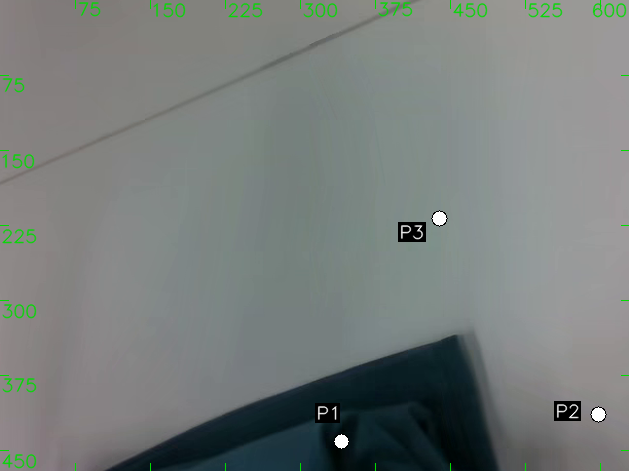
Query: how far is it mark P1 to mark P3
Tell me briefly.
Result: roughly 100 mm
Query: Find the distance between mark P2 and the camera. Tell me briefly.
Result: About 208 mm.
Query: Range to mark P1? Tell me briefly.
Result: I'd say 250 mm.
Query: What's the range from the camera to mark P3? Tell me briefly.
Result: Maybe 262 mm.
